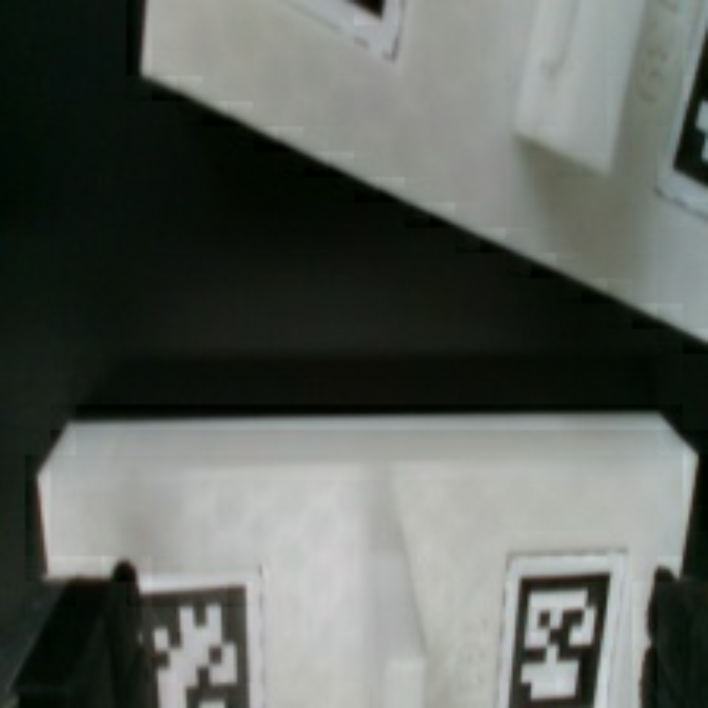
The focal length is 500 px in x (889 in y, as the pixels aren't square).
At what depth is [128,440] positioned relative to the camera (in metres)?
0.095

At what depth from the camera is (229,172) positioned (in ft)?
0.306

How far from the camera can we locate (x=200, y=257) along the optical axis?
0.314 feet

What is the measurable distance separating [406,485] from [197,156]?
0.051 m

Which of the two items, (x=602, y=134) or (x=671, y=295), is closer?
(x=602, y=134)

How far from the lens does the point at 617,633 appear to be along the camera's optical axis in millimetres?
93

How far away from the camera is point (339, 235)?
97 millimetres

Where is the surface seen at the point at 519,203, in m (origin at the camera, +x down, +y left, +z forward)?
(-0.014, -0.028, 0.086)

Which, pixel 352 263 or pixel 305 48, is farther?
pixel 352 263

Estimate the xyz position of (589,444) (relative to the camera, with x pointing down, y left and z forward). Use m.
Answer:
(0.010, -0.044, 0.095)

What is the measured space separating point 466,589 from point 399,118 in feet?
0.169

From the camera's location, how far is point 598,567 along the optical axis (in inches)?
3.57

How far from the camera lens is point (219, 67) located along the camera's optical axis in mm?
78

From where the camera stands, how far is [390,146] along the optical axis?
82 millimetres

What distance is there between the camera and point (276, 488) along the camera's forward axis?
91 millimetres

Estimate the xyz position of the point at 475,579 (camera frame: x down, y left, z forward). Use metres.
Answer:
(0.025, -0.022, 0.096)

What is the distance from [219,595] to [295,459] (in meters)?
0.021

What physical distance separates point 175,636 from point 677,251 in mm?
101

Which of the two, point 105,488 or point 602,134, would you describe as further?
point 105,488
